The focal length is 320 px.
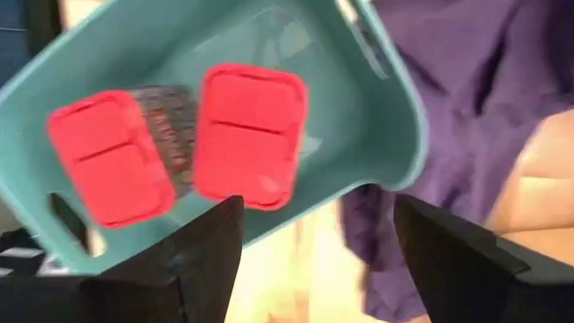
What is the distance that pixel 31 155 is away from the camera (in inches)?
7.38

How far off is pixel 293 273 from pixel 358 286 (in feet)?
0.18

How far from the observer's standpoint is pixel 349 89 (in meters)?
0.21

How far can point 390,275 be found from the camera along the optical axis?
0.752 ft

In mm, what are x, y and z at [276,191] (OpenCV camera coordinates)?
(-5, 14, 151)

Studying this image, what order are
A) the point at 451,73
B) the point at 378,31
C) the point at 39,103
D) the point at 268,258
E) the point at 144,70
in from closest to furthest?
1. the point at 378,31
2. the point at 451,73
3. the point at 39,103
4. the point at 144,70
5. the point at 268,258

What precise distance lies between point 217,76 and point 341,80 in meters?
0.10

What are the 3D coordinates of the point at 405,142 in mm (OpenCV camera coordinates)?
(58, -10, 157)

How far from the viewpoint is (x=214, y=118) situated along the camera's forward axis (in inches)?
5.71

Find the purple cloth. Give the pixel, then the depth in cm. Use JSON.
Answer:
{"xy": [465, 68], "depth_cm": 15.4}

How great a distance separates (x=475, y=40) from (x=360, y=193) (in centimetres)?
11.3

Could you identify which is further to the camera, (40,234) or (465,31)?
(40,234)

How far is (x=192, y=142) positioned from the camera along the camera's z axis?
0.678 feet

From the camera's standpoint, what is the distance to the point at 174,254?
65 millimetres

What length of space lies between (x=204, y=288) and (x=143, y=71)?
18.5 cm

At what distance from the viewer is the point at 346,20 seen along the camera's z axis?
0.16 m

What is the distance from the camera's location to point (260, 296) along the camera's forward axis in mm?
273

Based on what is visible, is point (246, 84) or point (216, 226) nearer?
point (216, 226)
